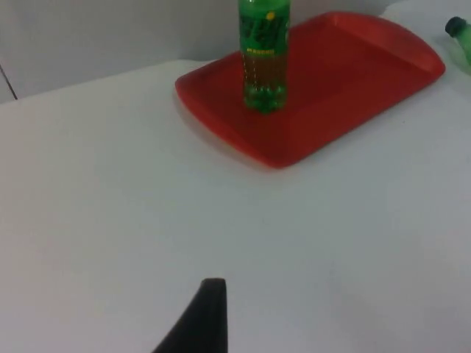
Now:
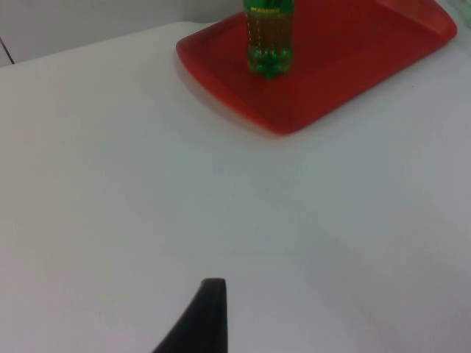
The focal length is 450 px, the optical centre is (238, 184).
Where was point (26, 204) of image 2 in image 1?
[26, 237]
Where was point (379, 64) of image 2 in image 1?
[371, 100]
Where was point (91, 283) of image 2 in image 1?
[90, 317]
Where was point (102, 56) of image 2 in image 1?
[103, 92]
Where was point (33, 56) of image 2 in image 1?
[36, 93]
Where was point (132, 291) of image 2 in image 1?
[130, 325]
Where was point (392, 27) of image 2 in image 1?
[383, 65]
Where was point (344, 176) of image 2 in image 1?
[339, 209]
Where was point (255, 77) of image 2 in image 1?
[252, 113]
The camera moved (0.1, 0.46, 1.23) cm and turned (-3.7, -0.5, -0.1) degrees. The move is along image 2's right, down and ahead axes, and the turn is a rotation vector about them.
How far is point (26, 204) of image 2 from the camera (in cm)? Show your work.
Match in image 1: (26, 237)
Lens distortion: small
With the camera's turn undone = (26, 237) rotated by (3.7, 0.5, 0.1) degrees = (32, 207)
Shift in x = 32 - 26 = 6 px, too small to triangulate
Depth by eye: about 51.3 cm
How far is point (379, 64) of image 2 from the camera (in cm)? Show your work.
Match in image 1: (371, 100)
Lens distortion: small
With the camera's turn undone = (371, 100) rotated by (3.7, 0.5, 0.1) degrees = (377, 69)
Shift in y = 69 - 64 = 5 px, too small to triangulate
Depth by eye: about 63.9 cm
